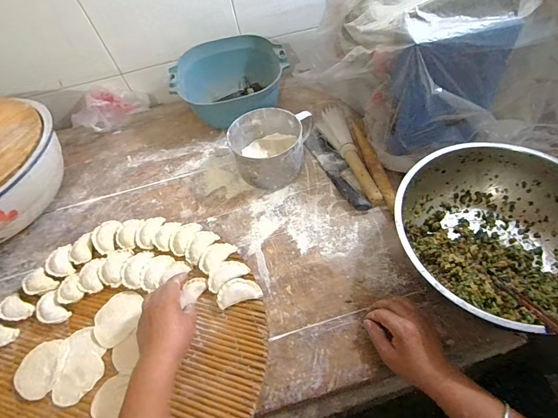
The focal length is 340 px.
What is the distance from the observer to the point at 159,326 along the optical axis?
43.8 cm

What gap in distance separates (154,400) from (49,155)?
0.512 metres

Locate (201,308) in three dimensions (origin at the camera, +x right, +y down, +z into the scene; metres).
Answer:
(-0.120, 0.156, 0.535)

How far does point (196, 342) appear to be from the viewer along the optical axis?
505 millimetres

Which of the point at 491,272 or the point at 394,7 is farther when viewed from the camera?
the point at 394,7

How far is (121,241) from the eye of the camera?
0.616 metres

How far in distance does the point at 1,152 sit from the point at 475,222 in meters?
0.839

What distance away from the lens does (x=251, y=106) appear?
728 millimetres

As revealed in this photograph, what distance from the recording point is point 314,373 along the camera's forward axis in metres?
0.471

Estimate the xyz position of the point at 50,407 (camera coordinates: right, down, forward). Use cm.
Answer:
(-30.8, 27.0, 47.9)

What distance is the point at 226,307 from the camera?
1.711ft

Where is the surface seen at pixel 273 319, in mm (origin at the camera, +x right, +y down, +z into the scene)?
(-7, 173, 525)

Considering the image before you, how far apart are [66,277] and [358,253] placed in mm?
494

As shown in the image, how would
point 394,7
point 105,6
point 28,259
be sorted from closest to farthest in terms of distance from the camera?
point 394,7
point 28,259
point 105,6

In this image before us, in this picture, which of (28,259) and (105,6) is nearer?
(28,259)

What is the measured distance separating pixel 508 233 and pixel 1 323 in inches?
32.64

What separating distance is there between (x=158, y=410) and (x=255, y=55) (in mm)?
762

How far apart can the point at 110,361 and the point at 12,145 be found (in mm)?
429

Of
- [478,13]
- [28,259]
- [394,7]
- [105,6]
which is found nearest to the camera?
[478,13]

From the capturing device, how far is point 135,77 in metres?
0.937

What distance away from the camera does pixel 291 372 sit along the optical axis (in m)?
0.476

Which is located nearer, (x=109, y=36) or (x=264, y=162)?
(x=264, y=162)

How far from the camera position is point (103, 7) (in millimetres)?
800
